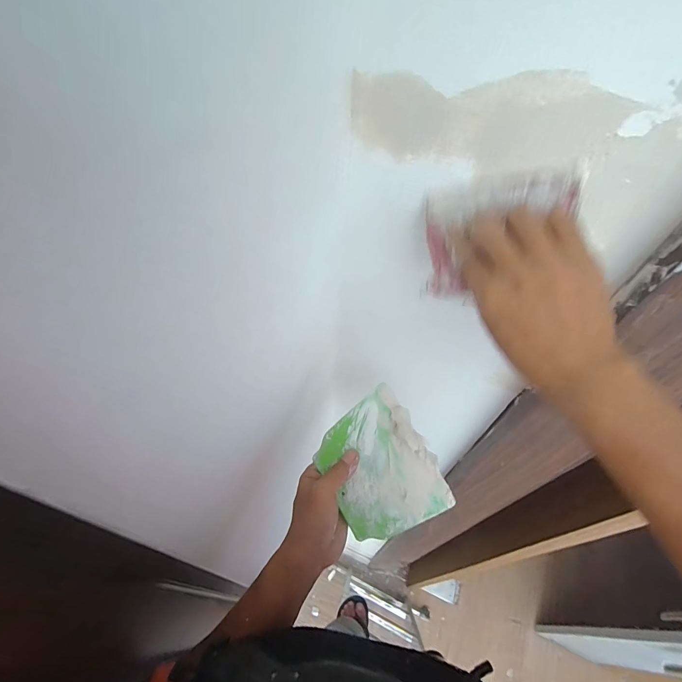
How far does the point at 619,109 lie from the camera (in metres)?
0.25

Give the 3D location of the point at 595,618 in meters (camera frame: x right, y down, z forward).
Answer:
(1.279, 1.396, 1.817)

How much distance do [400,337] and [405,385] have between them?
0.09 meters

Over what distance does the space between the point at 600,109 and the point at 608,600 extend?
2394 millimetres

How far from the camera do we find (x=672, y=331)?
13.40 inches

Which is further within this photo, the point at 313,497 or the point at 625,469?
the point at 313,497

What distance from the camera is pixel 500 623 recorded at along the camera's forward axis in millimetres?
1997

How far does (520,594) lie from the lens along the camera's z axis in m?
2.00

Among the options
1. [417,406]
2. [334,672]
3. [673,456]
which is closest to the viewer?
[673,456]

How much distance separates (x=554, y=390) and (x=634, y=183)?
0.17 meters

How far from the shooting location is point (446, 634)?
1.97m

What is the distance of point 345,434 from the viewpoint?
0.45m

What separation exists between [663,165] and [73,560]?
565 mm

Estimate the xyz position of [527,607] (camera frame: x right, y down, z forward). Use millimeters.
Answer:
(1028, 1465, 1988)

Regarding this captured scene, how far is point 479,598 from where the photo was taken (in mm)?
2032

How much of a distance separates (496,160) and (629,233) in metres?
0.13

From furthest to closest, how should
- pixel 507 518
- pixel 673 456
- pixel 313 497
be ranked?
pixel 507 518, pixel 313 497, pixel 673 456

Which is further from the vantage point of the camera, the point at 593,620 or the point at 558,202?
the point at 593,620

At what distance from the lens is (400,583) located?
2.09 metres

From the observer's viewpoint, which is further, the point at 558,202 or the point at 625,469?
the point at 558,202

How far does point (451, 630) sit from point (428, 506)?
6.996ft

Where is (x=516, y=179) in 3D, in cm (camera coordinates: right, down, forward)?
(14.9, -13.6, 30.6)

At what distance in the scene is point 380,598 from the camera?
186.9 centimetres
